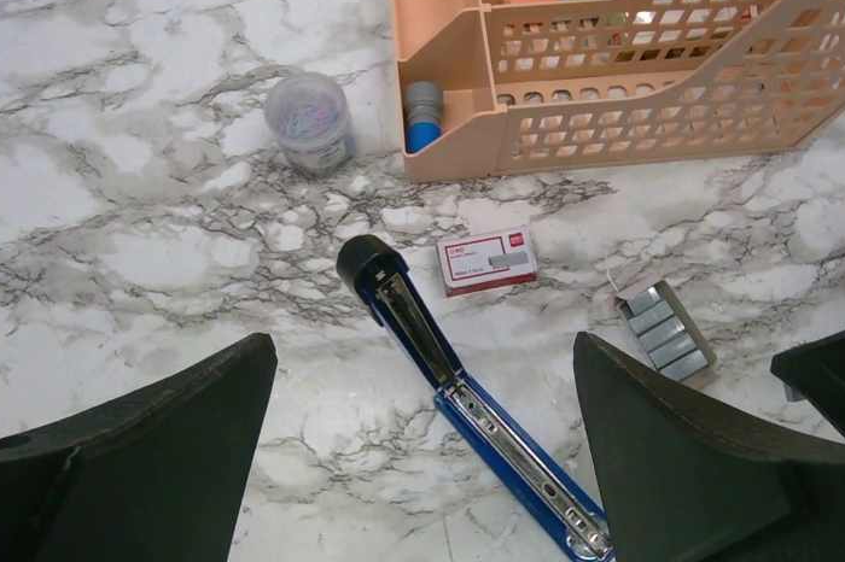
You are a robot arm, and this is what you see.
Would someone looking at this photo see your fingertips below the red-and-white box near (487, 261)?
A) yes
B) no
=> A)
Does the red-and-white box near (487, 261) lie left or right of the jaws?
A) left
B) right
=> B)
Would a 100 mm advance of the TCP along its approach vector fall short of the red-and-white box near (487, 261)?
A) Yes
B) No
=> A)
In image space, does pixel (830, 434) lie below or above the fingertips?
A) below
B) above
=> A)
